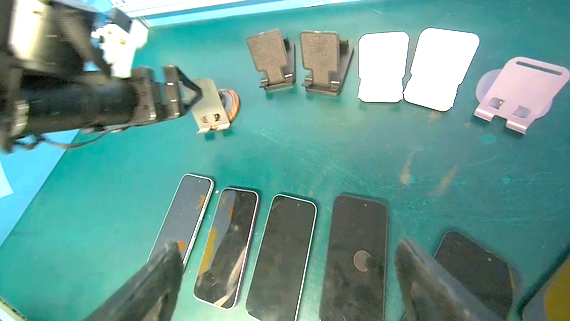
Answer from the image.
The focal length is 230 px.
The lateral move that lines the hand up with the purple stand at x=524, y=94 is 30.9 centimeters right.
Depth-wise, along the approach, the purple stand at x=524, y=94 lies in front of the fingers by 22.1 centimeters.
